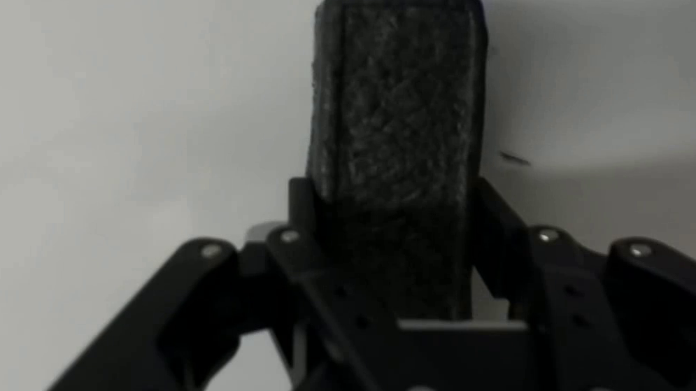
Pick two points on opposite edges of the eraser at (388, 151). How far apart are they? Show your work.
True size: about 4.9 cm
Endpoints: (309, 146), (480, 157)
Apparent size = sqrt((480 - 309)^2 + (157 - 146)^2) = 171 px
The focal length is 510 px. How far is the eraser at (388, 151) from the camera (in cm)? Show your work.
Distance = focal length * true size / apparent size = 510 * 4.9 / 171 = 14.6 cm
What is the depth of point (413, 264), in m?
0.15
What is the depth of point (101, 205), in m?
0.19
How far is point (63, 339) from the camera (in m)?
0.20
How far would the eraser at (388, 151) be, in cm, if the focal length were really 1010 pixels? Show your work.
Distance = focal length * true size / apparent size = 1010 * 4.9 / 171 = 28.9 cm
